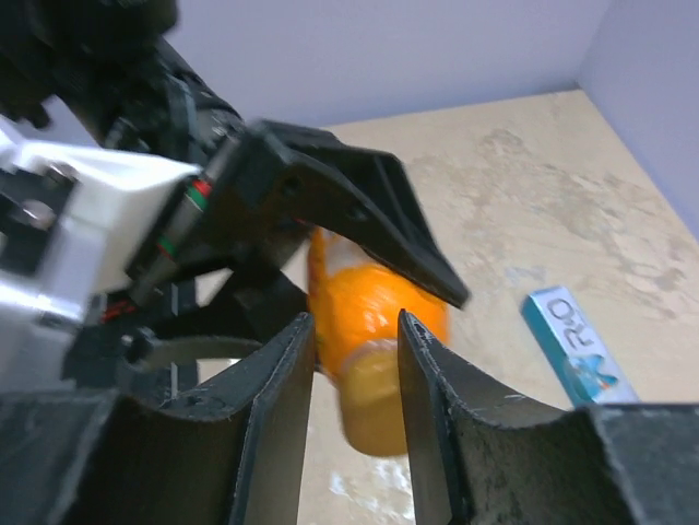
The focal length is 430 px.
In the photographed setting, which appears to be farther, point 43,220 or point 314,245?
point 314,245

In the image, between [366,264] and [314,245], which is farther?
[314,245]

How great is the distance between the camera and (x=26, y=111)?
197mm

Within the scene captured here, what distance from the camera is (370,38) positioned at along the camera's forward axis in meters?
0.660

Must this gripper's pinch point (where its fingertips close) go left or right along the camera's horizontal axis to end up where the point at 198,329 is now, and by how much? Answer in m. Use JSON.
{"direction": "left", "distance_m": 0.066}

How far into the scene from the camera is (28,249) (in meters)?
0.098

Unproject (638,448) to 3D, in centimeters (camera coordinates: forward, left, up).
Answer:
(3.1, -2.1, -1.3)

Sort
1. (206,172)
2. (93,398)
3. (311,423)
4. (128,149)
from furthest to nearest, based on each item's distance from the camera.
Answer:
(311,423)
(128,149)
(206,172)
(93,398)

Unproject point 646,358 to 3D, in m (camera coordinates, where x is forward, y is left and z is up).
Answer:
(0.518, -0.351, -0.108)

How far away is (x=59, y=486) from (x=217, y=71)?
72.4 cm

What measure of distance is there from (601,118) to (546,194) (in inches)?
8.61

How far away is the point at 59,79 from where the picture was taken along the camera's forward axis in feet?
0.599

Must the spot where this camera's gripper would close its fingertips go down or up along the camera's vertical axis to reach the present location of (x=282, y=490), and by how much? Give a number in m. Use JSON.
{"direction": "down", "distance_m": 0.030}

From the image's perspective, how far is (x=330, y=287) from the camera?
0.180 metres

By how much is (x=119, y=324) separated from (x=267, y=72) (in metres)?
0.430

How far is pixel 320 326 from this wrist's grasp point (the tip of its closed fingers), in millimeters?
37

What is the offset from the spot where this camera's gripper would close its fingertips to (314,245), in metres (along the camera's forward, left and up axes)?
(0.056, 0.020, 0.029)

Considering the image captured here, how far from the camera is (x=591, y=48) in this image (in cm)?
75.0

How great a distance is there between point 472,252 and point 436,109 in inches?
13.21

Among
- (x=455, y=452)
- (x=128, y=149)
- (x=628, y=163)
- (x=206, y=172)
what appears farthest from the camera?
(x=628, y=163)

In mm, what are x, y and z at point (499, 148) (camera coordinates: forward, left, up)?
(704, -233, 199)

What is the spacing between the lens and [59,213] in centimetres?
10.8

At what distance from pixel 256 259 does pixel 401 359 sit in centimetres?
10.1

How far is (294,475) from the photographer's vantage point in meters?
0.109

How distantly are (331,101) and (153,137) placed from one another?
0.617 meters

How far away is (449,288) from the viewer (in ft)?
0.628

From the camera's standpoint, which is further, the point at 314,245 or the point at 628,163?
the point at 628,163
